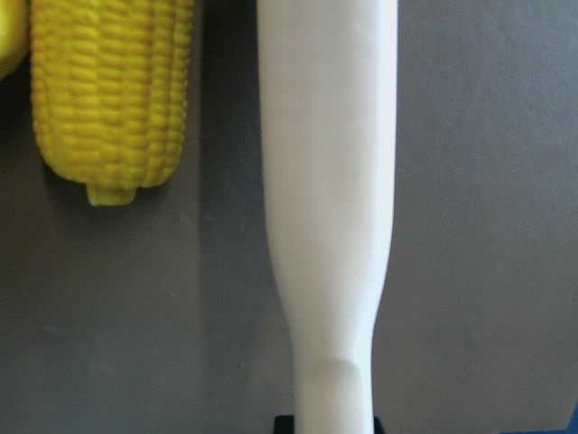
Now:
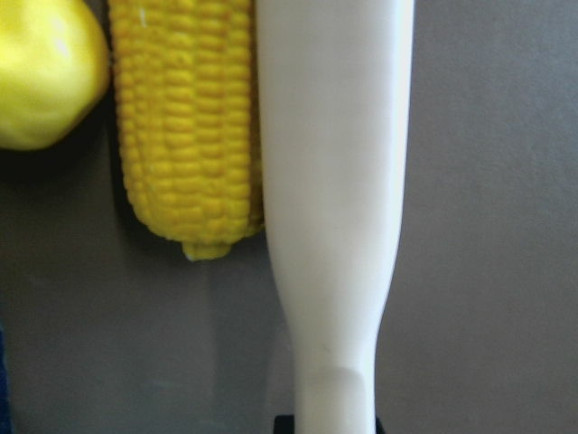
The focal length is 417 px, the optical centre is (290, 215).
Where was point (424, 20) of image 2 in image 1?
out of view
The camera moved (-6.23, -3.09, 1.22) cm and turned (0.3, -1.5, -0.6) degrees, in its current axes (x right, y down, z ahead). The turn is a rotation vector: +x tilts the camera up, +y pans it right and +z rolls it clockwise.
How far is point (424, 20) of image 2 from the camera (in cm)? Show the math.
In image 1: out of view, so can't triangulate
Depth by eye ≈ 15.9 cm
